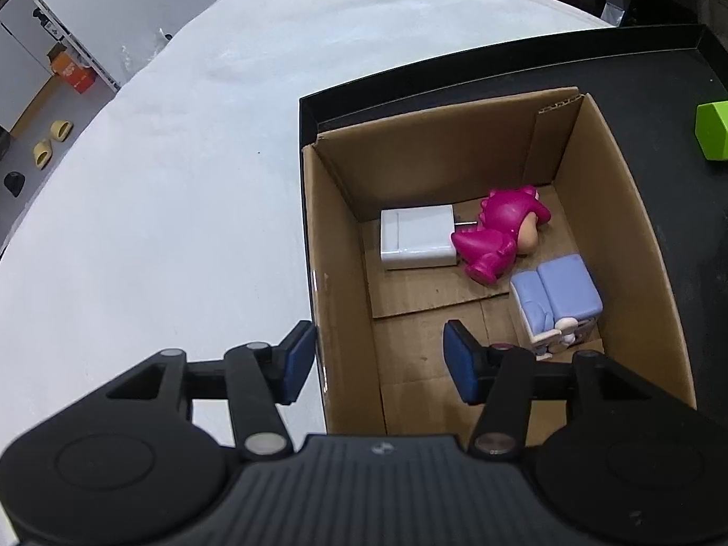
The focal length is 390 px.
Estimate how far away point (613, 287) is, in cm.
18.9
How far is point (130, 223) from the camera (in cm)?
36.0
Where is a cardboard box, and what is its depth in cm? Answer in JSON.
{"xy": [429, 341], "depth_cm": 23.8}
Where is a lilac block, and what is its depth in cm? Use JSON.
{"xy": [557, 293], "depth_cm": 18.9}
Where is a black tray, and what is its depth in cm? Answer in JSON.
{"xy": [649, 63], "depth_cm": 28.0}
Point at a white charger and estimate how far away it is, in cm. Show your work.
Pixel: (417, 238)
Opposite edges: (379, 240), (450, 235)
Span in pixels = √((450 - 379)² + (240 - 235)²) = 71 px
Physical span ≈ 4.3 cm
Depth = focal length × physical span / span in pixels = 390 × 4.3 / 71 = 23.6 cm
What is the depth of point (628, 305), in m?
0.172
